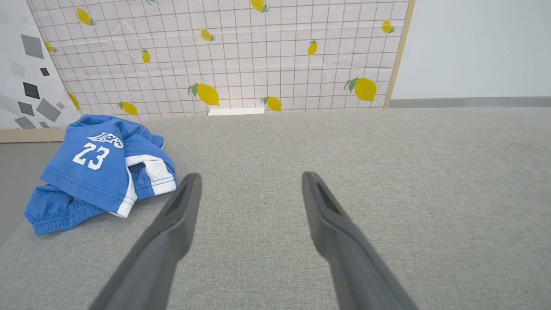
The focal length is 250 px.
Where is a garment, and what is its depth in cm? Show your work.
Location: (108, 170)
Edge pixels: (42, 179), (165, 154)
Span in pixels = sqrt((165 - 42)^2 + (179 - 154)^2) = 126 px
Real span ≈ 15.6 cm
Distance = focal length * real span / span in pixels = 250 * 15.6 / 126 = 31.0 cm
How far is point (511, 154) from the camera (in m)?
0.323
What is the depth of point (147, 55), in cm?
91.0
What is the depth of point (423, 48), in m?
0.993
